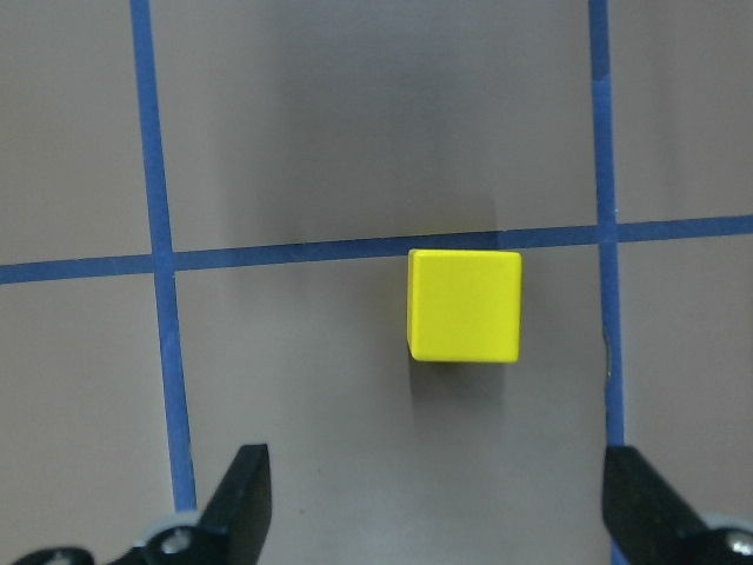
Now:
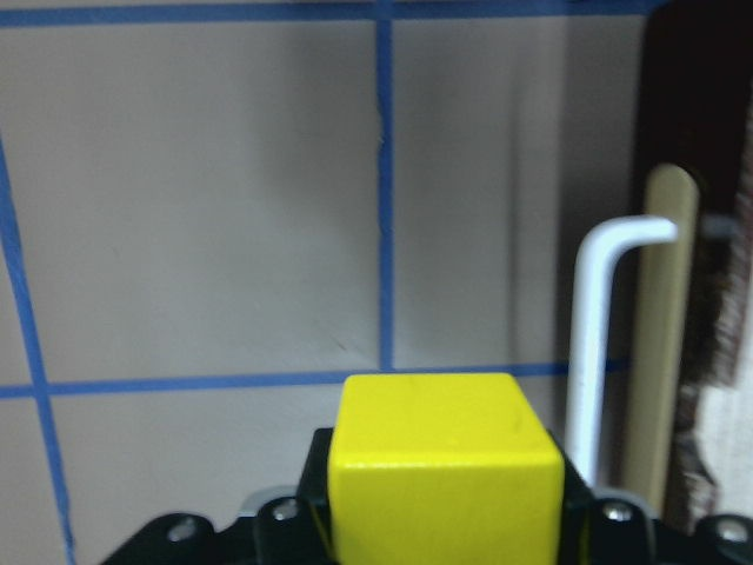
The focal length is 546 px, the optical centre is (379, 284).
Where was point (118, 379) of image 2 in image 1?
out of view
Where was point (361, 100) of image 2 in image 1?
[588, 331]
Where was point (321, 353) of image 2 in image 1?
out of view
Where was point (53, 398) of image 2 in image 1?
out of view
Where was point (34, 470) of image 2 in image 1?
out of view
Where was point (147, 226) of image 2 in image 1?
[343, 480]
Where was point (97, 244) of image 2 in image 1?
[285, 502]
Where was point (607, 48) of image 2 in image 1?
out of view
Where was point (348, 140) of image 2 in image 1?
[574, 375]
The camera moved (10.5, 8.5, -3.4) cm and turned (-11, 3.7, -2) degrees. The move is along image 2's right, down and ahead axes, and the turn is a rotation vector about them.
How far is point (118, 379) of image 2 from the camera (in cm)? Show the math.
Same point in image 1: out of view, so can't triangulate
Estimated depth ≈ 37.4 cm
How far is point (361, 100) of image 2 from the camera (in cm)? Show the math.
Same point in image 1: (588, 331)
Lens distortion: small
Without the rotation = (588, 331) rotated by (11, -3.7, 2) degrees = (549, 232)
Parallax in x = 549 − 361 = 188 px
Pixels from centre = 549 − 379 = 170 px
Depth = (focal length × move right − pixels from centre × move ahead) ÷ parallax = (546 × 10.5 − 170 × (-3.4)) ÷ 188 = (5733 − (-578)) ÷ 188 = 6311 ÷ 188 = 33.6 cm
